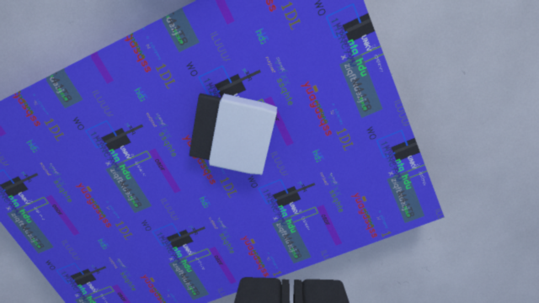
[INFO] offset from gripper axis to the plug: Left by 2.5 cm / up by 0.2 cm
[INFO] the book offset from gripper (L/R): Left by 5.4 cm
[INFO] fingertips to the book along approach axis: 12.3 cm
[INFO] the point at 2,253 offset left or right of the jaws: Left by 17.2 cm
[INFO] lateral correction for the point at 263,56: Left
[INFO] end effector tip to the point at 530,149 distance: 19.0 cm
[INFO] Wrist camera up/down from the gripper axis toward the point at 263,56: Up
